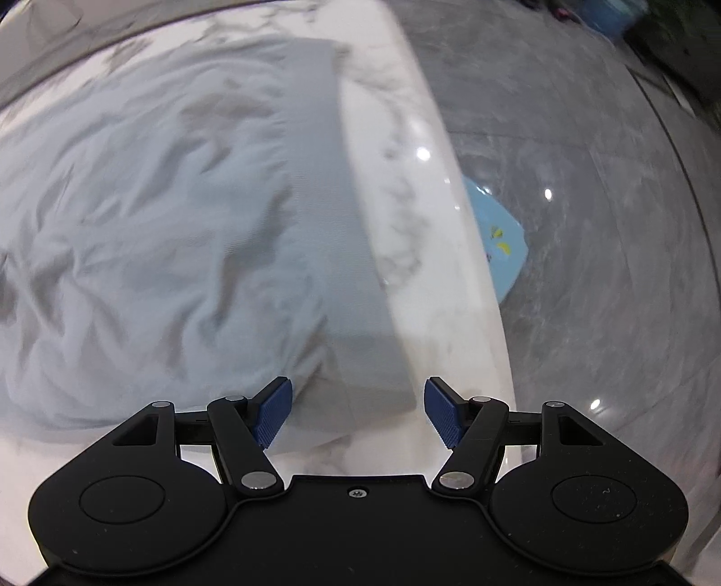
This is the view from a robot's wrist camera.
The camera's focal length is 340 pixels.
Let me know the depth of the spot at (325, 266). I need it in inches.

Close to 8.2 inches.

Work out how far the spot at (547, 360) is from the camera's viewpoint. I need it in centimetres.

Roughly 67.7 centimetres from the viewpoint.

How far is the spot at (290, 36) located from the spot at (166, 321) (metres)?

The distance is about 0.273 metres.

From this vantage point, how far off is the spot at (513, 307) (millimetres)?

Roughly 680 millimetres.

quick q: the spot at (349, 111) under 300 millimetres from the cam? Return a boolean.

True

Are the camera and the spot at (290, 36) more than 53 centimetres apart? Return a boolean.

False

